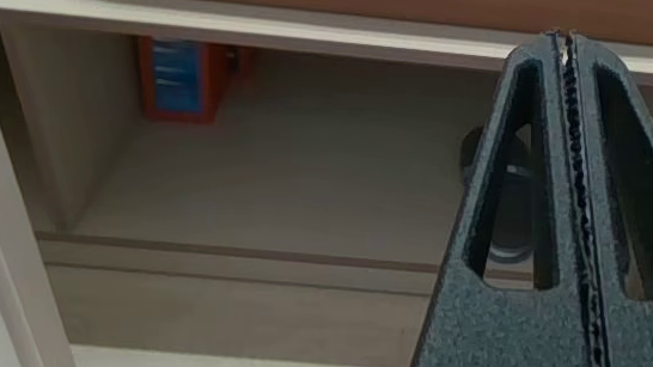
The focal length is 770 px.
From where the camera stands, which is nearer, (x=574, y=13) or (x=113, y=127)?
(x=574, y=13)

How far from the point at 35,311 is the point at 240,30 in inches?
13.68

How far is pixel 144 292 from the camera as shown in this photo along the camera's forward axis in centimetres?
114.9

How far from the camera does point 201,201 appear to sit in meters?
1.201

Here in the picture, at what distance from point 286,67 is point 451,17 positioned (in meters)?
0.551

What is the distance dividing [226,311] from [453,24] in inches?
20.28

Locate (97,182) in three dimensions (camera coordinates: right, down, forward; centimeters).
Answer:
(-33.2, -0.6, 123.7)

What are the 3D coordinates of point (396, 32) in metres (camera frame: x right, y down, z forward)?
(0.079, -0.171, 0.869)

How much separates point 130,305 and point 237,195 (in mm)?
206

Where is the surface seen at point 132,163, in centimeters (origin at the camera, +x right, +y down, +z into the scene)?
(-28.9, -3.5, 125.8)

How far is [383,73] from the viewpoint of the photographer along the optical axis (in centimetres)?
135.4

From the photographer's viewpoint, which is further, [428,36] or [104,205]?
[104,205]

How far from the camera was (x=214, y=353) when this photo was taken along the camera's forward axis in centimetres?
108.0

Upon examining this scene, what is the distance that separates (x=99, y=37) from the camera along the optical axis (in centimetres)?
116.0

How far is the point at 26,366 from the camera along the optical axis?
86.3cm

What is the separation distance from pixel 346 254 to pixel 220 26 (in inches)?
15.48

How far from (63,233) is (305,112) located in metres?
0.394

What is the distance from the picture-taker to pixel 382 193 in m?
1.186

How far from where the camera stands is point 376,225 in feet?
3.769

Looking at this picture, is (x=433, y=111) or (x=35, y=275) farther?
(x=433, y=111)

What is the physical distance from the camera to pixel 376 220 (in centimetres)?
115.5
